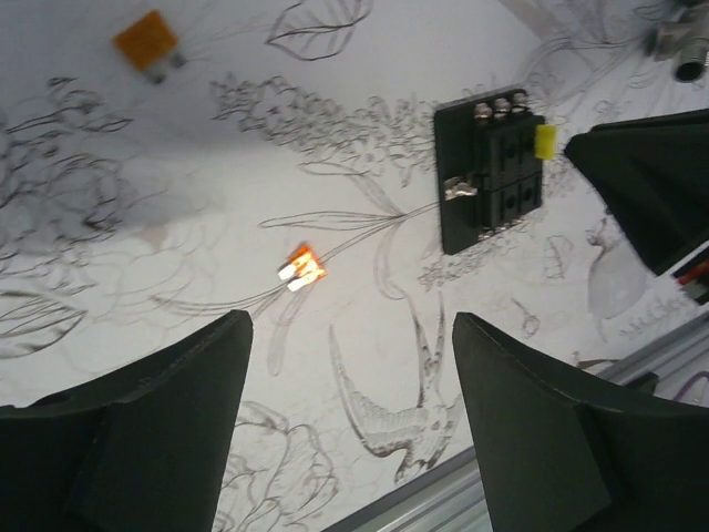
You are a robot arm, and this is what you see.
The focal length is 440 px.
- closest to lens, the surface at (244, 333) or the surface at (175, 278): the surface at (244, 333)
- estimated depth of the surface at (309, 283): 22 cm
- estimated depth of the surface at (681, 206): 19 cm
